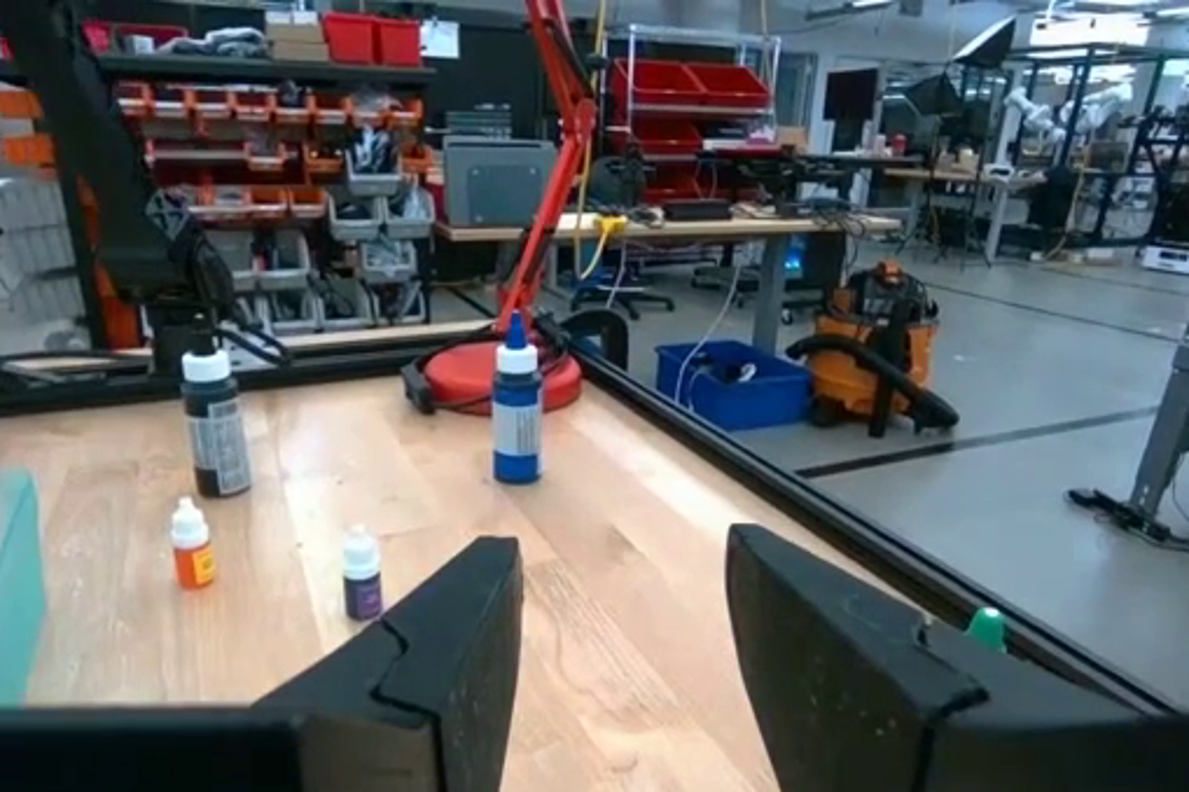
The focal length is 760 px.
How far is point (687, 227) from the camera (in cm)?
250.8
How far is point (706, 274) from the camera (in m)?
4.56
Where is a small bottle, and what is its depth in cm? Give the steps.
Position in the image: (188, 522)
Opposite edges: (183, 498), (198, 588)
Span in the image = √((198 − 183)² + (588 − 498)²) = 91 px
Actual span ≈ 5.0 cm
Depth = focal length × actual span ÷ span in the image = 760 × 5.0 ÷ 91 = 41.8 cm
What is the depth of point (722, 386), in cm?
281.9
